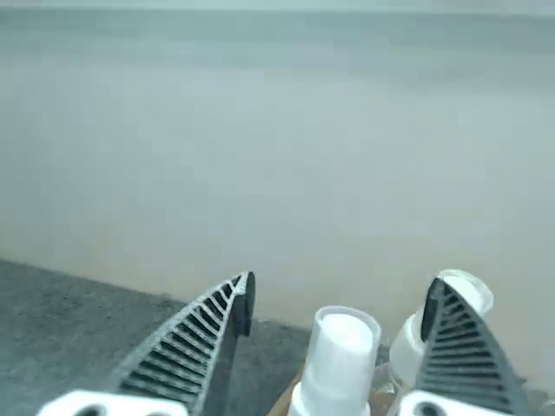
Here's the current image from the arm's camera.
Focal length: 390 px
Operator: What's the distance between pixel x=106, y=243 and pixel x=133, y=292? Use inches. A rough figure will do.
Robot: 2 inches or so.
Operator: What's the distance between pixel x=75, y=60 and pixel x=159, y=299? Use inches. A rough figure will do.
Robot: 9 inches or so.
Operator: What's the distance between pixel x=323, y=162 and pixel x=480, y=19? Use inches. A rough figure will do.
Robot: 5 inches or so.
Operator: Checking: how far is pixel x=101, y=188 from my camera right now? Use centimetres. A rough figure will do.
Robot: It's roughly 36 centimetres from the lens.
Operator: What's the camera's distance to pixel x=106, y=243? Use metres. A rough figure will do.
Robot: Somewhere near 0.37 metres.
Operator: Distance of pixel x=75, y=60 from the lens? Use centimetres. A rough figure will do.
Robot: Roughly 32 centimetres.
